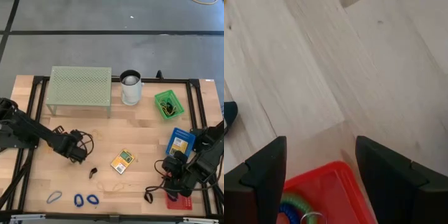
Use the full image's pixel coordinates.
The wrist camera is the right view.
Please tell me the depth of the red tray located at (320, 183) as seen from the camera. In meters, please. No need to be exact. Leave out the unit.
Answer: 0.19
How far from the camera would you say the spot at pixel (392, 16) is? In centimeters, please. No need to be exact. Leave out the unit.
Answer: 20
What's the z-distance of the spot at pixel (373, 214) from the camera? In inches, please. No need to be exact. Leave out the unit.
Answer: 7
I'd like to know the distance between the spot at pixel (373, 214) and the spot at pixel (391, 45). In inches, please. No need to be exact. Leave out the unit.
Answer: 6
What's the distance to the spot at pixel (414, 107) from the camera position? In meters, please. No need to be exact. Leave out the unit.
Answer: 0.19
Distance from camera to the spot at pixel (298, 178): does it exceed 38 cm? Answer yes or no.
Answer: no
